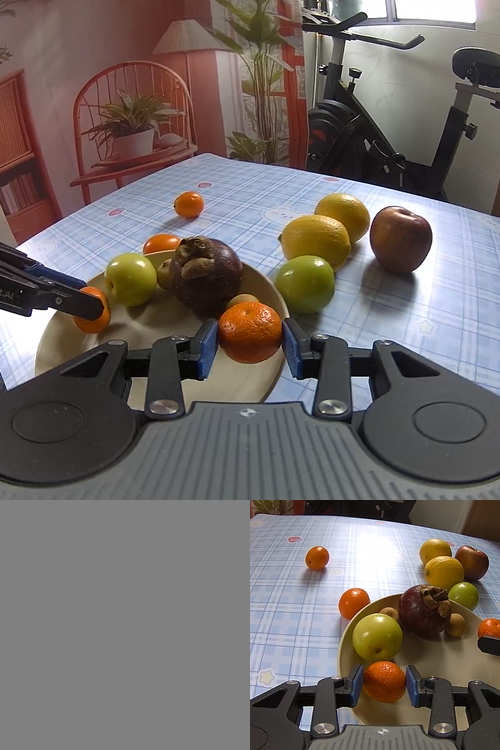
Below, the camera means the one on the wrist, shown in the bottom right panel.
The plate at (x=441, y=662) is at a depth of 21.6 centimetres.
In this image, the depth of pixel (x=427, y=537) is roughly 43.9 centimetres.
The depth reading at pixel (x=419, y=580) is 31.4 centimetres.
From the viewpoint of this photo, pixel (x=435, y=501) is 105.7 centimetres away.
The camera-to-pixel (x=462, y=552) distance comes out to 31.1 centimetres.
